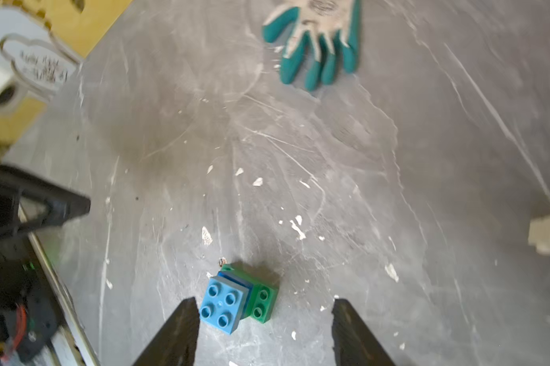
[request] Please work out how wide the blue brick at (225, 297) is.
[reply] 1.4 inches, roughly.
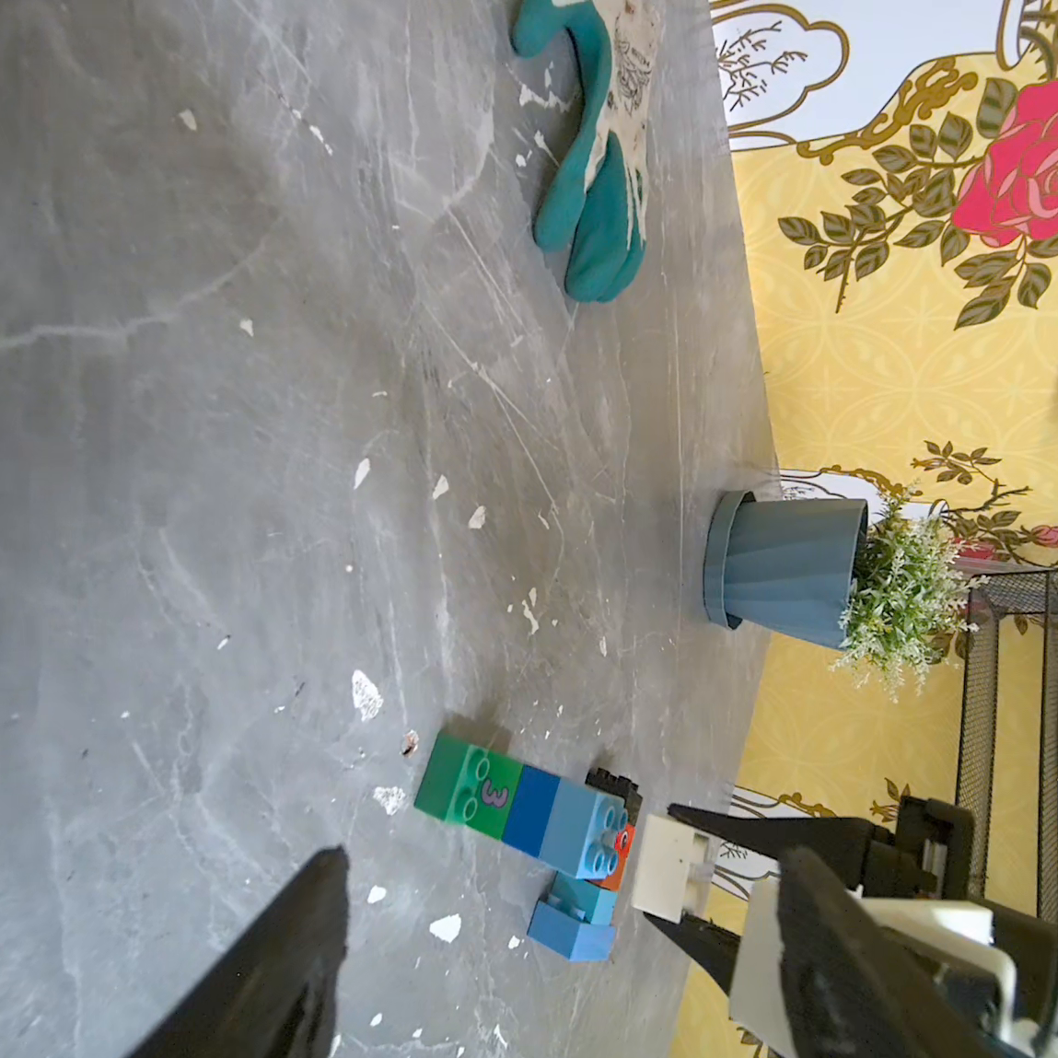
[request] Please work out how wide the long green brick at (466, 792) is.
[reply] 1.6 inches, roughly.
